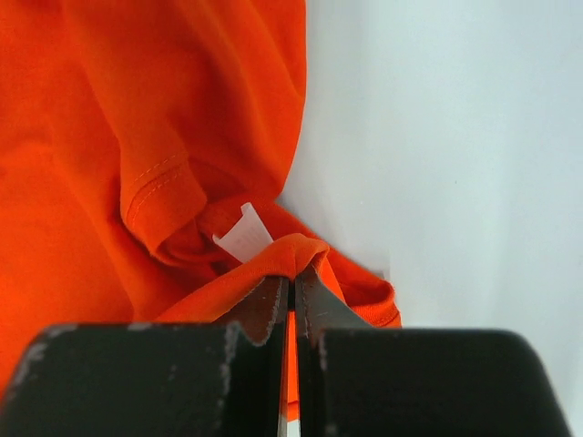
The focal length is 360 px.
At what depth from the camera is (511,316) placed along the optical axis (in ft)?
0.778

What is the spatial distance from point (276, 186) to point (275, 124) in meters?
0.028

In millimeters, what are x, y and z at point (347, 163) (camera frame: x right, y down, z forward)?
(26, -29, 180)

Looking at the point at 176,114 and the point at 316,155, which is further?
the point at 316,155

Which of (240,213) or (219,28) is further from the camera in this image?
(240,213)

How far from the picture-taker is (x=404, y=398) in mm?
31

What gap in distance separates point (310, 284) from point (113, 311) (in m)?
0.132

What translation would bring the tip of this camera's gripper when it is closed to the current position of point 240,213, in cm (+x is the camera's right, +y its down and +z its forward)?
(-2.3, -2.0, 1.0)

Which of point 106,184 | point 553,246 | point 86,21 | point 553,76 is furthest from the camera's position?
point 553,246

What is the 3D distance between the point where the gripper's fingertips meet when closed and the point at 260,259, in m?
0.024

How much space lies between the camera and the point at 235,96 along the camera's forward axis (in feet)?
0.463

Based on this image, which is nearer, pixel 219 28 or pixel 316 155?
pixel 219 28

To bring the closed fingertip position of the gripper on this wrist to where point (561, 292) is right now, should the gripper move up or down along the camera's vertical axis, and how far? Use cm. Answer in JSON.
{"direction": "down", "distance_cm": 3.1}

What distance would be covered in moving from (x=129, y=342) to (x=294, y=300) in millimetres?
67

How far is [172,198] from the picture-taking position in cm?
14.3

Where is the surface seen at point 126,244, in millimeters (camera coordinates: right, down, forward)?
(-75, 10, 156)

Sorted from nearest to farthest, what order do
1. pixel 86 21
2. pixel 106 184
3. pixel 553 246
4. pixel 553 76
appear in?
pixel 86 21 → pixel 106 184 → pixel 553 76 → pixel 553 246

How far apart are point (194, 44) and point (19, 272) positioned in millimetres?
143

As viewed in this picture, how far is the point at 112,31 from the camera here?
4.97 inches

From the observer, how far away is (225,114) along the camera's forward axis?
14.6cm

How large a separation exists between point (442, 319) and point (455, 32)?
16.6 cm

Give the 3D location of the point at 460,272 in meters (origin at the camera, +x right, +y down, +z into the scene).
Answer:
(0.100, 0.031, 0.216)

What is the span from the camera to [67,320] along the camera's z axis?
0.615 feet

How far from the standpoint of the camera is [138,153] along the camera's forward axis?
5.33 inches

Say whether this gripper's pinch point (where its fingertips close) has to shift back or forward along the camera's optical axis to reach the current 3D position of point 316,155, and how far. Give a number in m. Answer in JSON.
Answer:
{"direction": "forward", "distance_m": 0.026}

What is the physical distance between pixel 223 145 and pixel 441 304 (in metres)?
0.166

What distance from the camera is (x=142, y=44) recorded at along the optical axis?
13.0cm
